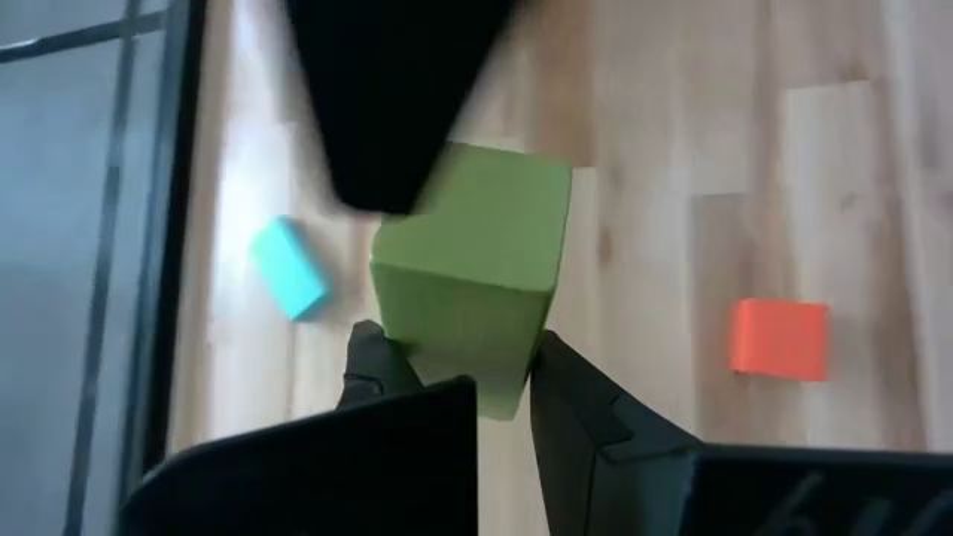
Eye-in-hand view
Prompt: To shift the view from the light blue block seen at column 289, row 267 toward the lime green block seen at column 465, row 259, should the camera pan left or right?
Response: Right.

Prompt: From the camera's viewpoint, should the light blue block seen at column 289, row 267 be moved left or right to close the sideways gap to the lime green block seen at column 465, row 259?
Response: Right.

